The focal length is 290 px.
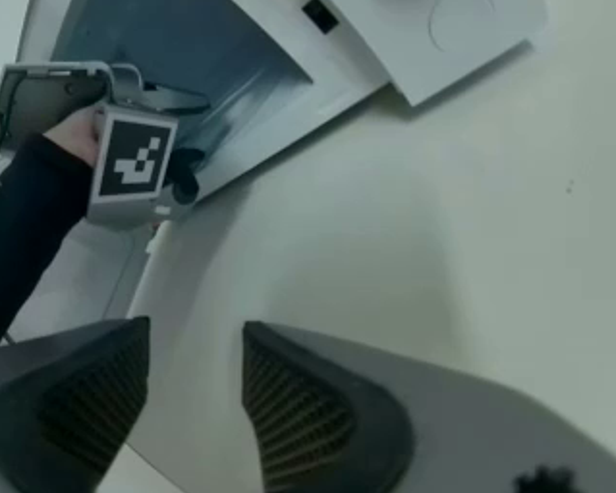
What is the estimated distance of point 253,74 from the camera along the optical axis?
1.061 feet

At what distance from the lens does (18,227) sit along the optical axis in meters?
0.099

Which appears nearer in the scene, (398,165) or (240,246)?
(398,165)

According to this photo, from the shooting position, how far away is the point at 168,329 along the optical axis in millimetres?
256

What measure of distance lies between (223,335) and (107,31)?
423mm

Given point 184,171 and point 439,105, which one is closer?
point 439,105

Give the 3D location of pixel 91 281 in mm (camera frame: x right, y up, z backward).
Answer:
(-236, -52, -273)

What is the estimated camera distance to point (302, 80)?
0.204m

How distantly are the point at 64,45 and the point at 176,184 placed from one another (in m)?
0.157

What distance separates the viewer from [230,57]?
38.2 centimetres

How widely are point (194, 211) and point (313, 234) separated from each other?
0.198 meters

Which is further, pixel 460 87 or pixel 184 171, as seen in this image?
pixel 184 171

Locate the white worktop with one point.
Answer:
[524, 223]

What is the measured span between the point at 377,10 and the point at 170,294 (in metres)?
0.292

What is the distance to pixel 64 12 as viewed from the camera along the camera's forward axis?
111 millimetres

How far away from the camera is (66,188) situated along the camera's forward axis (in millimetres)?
117

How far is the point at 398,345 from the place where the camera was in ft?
0.466

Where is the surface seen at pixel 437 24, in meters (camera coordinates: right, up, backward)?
(0.072, 0.102, -0.122)
